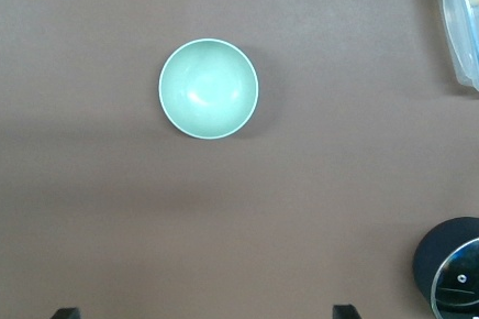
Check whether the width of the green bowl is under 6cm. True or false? False.
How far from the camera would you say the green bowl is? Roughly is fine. 62cm.
